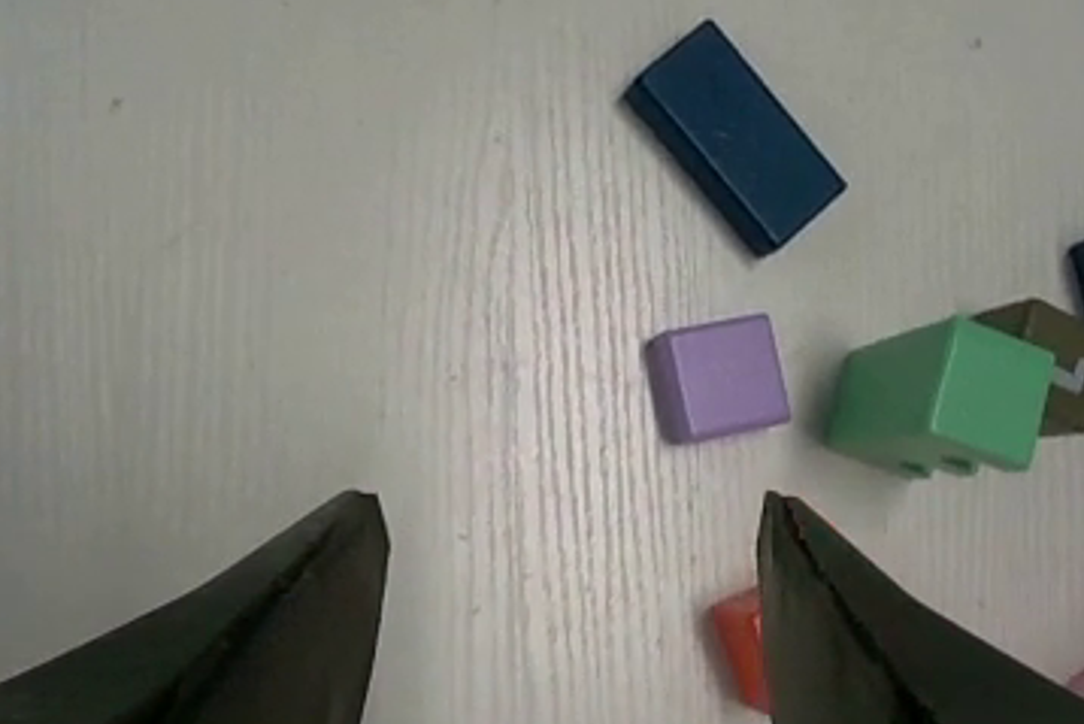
To fit around the navy cube at (700,95), the fingers should spread 31 millimeters.
Along its longest axis, the navy cube at (700,95) measures 59 millimeters.
From the green block at (937,398) to the navy cube at (700,95) it is 105 millimeters.
